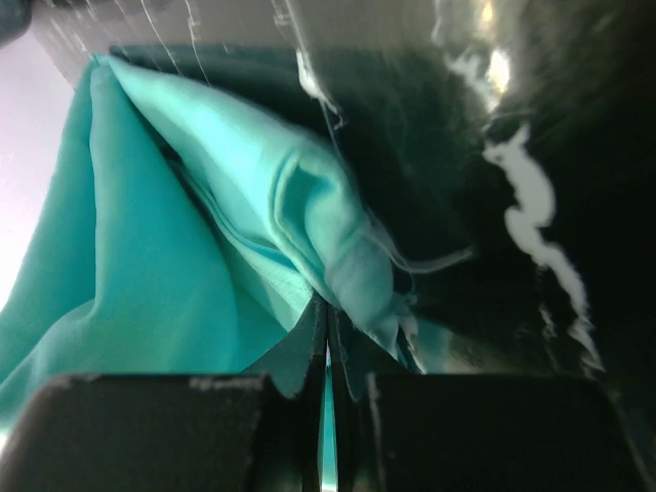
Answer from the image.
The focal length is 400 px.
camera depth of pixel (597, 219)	1.7 in
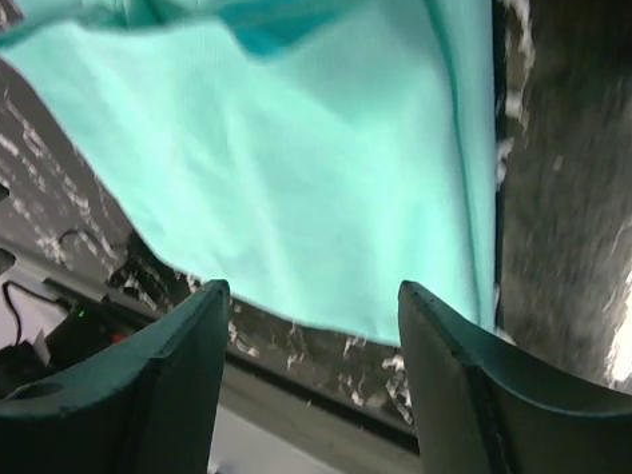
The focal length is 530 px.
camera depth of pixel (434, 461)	4.2 in
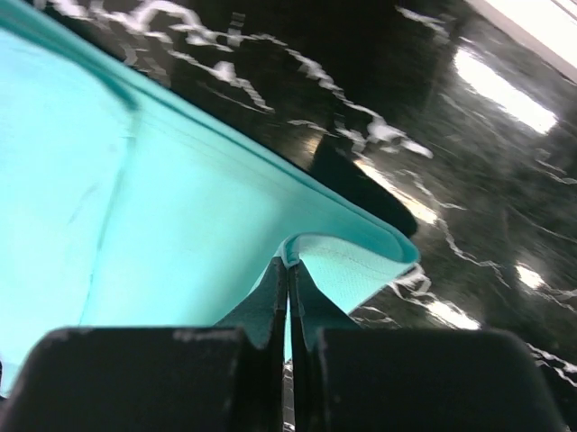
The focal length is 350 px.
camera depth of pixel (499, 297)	7.4 in
